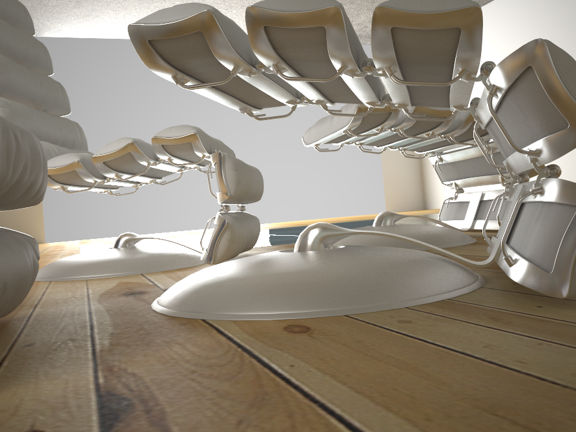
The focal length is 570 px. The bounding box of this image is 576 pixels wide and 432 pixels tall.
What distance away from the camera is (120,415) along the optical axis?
404mm

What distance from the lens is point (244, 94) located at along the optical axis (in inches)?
41.0

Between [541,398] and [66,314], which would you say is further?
[66,314]

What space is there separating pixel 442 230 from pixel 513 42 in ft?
18.7

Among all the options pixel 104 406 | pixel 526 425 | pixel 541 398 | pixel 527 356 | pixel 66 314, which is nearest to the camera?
pixel 526 425

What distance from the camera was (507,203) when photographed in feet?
5.65

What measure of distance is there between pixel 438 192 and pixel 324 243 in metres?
7.51

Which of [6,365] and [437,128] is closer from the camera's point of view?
[6,365]

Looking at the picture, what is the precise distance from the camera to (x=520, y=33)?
21.1 feet

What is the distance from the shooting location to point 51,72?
2.05m

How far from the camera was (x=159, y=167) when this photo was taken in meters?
1.70

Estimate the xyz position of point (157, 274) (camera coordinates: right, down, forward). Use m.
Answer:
(-0.33, 0.15, 1.47)

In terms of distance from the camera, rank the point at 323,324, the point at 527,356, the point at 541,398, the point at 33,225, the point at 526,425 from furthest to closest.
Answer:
the point at 33,225 → the point at 323,324 → the point at 527,356 → the point at 541,398 → the point at 526,425

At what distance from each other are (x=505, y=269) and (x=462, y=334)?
24 centimetres

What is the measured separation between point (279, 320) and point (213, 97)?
48cm

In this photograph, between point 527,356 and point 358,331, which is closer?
point 527,356

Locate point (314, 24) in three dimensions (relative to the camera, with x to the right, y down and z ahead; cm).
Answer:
(3, -23, 69)

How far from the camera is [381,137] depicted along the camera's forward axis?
1.78 m

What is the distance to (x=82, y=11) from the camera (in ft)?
19.8

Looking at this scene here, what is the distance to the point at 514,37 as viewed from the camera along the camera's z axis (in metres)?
6.51

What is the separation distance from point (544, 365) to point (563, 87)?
321 mm

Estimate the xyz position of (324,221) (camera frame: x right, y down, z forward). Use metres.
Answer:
(0.38, 0.06, 5.97)

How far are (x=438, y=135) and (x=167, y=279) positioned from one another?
0.89m
